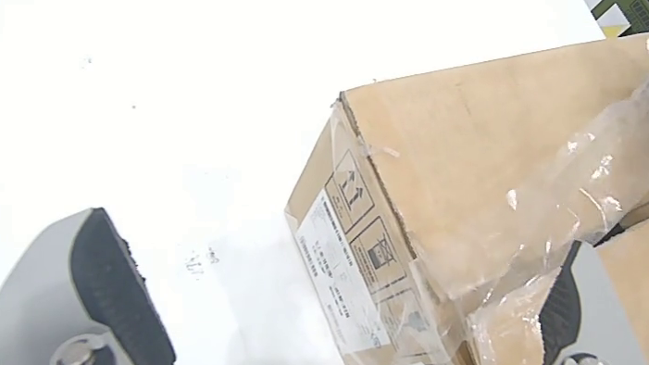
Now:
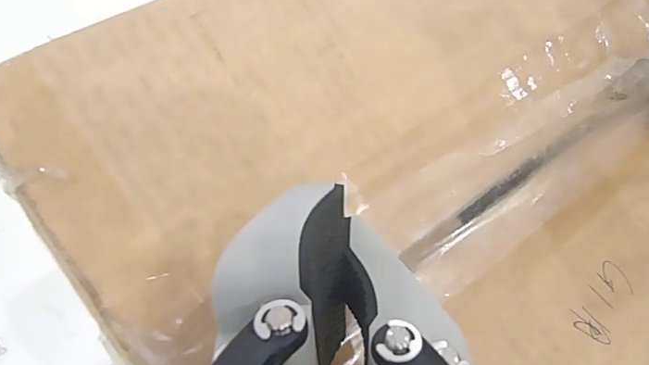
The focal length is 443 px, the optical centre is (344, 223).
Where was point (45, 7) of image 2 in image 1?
[279, 43]
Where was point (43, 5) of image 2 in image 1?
[278, 41]
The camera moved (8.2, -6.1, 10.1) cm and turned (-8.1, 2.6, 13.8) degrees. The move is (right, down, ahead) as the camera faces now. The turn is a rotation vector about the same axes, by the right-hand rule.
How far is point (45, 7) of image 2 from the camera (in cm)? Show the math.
In image 1: (279, 43)
Lens distortion: too large to triangulate
Depth by eye ≈ 30.4 cm
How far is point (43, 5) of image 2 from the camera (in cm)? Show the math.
In image 1: (278, 41)
Lens distortion: too large to triangulate
Depth by eye ≈ 30.4 cm
